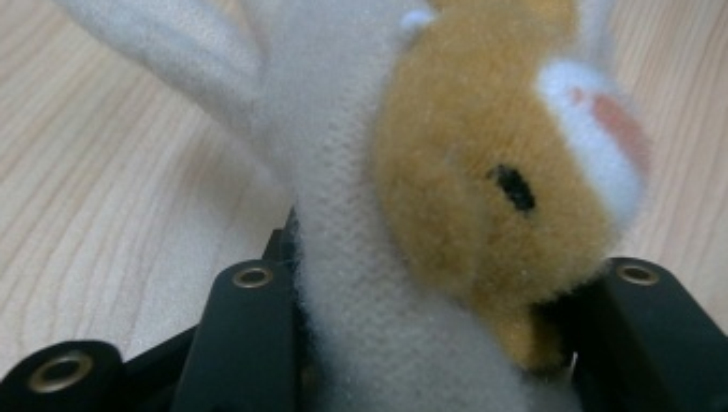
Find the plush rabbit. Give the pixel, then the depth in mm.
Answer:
(445, 172), 63 mm

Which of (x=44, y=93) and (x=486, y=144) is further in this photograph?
(x=44, y=93)

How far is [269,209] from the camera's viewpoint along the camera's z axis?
0.424 ft

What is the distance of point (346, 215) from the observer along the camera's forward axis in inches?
2.71

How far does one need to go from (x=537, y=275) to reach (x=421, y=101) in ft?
0.097

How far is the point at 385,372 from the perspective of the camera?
68mm

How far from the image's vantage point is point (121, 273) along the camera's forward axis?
0.121 m

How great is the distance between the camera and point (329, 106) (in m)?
0.072

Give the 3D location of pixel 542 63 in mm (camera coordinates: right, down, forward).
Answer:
(25, -20, 65)

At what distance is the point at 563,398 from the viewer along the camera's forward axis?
0.243 ft

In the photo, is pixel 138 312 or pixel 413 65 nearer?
pixel 413 65

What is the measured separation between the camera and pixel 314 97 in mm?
75

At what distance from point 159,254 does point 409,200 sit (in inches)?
3.35

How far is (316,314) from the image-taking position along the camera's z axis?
71mm

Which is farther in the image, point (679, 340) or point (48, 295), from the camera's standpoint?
point (48, 295)

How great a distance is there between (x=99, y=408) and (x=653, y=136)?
0.510 ft

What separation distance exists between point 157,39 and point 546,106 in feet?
0.244

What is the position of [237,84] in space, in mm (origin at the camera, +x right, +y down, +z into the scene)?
(-24, -23, 90)
